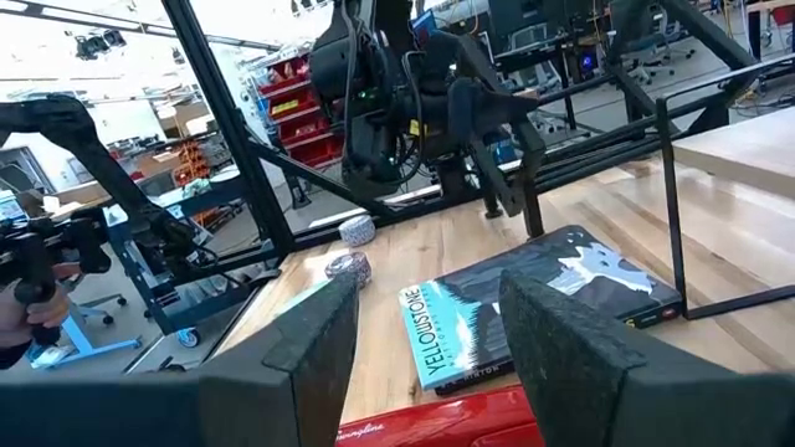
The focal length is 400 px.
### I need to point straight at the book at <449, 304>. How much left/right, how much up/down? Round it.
Right 2in, down 6in.

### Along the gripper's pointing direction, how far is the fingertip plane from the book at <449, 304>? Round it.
Approx. 10in.

